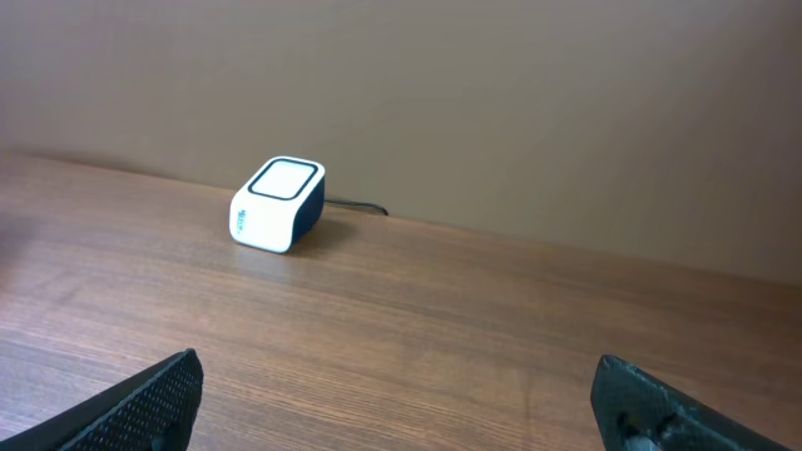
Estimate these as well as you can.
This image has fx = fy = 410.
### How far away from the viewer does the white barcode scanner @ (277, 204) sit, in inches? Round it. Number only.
19

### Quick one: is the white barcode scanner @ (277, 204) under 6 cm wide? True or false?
False.

